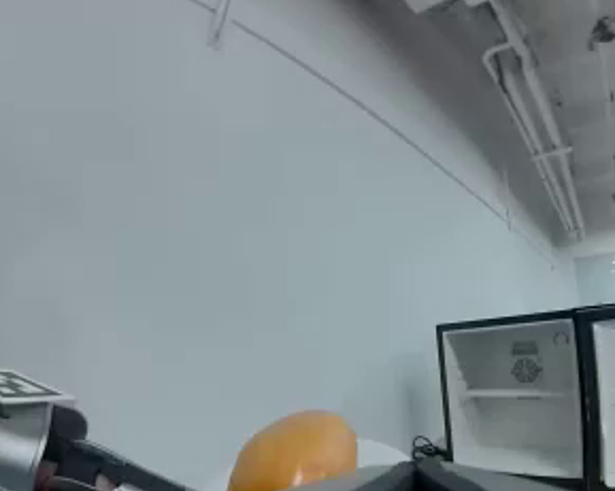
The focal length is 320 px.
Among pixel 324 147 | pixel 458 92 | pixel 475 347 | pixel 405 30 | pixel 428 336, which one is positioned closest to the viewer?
pixel 475 347

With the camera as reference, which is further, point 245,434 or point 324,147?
point 324,147

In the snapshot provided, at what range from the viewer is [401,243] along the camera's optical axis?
118.7 cm

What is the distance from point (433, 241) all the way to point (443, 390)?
76.0 centimetres

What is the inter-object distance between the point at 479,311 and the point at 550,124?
157.6 cm

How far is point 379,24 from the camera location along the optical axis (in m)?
1.454

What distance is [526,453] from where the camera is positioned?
2.053 feet

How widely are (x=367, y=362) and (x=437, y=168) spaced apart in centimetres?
109.8

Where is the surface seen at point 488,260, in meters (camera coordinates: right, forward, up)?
(1.105, 1.777, -0.068)

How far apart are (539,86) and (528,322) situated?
1.826m

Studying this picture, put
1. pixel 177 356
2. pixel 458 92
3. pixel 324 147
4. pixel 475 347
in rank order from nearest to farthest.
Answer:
pixel 177 356, pixel 475 347, pixel 324 147, pixel 458 92

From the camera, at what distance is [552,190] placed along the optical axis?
263.7cm

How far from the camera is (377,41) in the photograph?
4.626 ft

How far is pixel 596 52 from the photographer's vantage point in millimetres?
1787

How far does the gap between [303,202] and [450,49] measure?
6.629 ft

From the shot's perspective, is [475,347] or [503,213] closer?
[475,347]

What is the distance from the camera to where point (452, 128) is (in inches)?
70.65

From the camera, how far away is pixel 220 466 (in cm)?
58.2

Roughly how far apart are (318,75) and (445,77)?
1.278 metres

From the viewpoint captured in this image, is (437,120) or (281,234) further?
(437,120)

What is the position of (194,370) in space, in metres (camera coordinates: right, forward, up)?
(-0.232, 0.626, -0.236)

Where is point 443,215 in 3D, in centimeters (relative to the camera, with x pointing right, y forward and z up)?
(65.4, 149.2, 16.3)

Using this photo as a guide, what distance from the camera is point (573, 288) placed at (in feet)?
11.750
